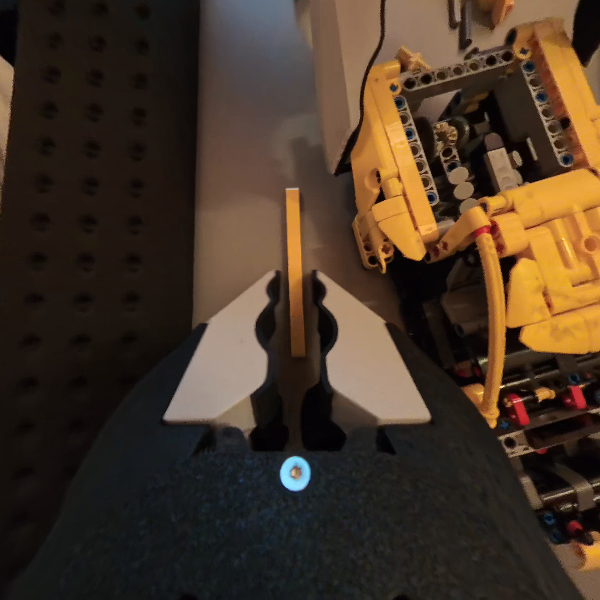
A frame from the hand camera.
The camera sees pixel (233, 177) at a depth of 16 cm.
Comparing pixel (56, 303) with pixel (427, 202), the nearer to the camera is pixel (427, 202).
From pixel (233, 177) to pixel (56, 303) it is 12 cm.
